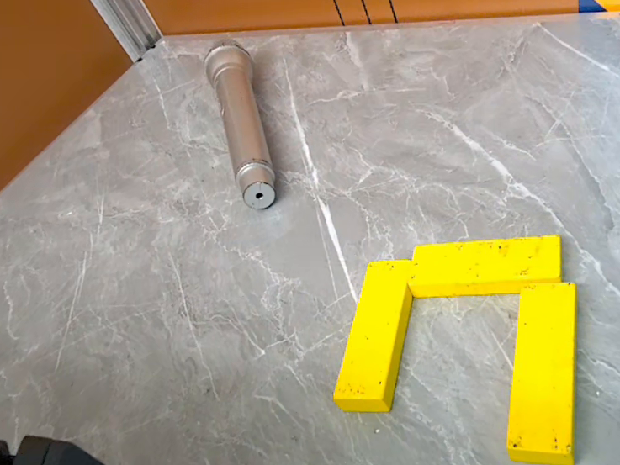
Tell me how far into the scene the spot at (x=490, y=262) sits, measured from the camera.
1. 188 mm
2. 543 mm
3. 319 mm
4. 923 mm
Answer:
3
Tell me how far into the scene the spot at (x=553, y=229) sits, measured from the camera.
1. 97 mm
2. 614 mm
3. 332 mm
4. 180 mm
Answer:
3
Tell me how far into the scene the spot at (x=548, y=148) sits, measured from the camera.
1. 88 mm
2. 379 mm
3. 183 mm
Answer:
2
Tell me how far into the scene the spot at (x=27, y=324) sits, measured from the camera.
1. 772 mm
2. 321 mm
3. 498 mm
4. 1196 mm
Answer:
3
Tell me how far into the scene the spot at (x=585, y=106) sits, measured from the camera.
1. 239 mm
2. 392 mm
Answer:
2
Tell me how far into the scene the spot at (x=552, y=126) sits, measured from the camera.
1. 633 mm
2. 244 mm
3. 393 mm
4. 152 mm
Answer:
3
